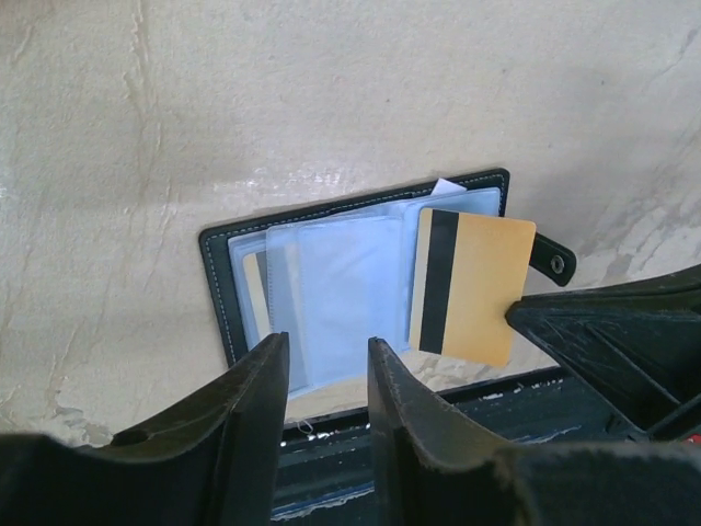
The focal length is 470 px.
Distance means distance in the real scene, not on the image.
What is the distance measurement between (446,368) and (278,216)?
6.67 inches

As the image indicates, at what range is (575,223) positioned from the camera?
0.294m

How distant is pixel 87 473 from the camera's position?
40mm

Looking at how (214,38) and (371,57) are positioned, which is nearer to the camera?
(214,38)

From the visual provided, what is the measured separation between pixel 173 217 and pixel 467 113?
0.141 m

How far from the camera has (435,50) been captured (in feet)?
0.662

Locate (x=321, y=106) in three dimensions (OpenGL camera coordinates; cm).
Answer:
(-1.2, 6.4, -19.3)

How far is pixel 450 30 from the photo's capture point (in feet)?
0.657

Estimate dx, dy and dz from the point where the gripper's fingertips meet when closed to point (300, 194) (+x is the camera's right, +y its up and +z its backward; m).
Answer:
(-0.015, 0.056, -0.061)

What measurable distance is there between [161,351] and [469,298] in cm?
15.2

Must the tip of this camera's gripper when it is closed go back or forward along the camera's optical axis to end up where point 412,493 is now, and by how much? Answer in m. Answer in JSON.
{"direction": "back", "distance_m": 0.089}

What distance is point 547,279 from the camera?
12.08 inches

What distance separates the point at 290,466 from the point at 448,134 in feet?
0.709

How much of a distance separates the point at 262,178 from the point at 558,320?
151 millimetres

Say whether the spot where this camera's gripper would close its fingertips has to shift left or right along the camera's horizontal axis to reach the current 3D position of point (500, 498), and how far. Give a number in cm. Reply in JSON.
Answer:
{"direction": "right", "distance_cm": 1.9}

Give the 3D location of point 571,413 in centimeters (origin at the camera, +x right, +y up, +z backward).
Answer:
(19.3, -13.1, -40.6)

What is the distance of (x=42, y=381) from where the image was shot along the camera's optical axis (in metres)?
0.201

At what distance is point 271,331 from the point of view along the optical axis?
22.5 cm

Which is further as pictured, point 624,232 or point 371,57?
point 624,232

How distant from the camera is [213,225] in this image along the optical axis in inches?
7.83

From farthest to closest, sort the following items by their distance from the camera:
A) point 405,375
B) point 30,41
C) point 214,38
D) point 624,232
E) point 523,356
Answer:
point 523,356, point 624,232, point 214,38, point 30,41, point 405,375

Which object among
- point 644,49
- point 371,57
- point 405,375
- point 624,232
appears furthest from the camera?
point 624,232

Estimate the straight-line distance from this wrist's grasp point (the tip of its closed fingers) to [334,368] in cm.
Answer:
11.1

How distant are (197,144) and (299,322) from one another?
95mm

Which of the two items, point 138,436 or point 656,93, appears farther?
point 656,93

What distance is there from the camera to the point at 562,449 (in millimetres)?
32

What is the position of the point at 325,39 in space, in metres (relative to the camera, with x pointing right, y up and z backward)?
(-0.010, 0.086, -0.182)
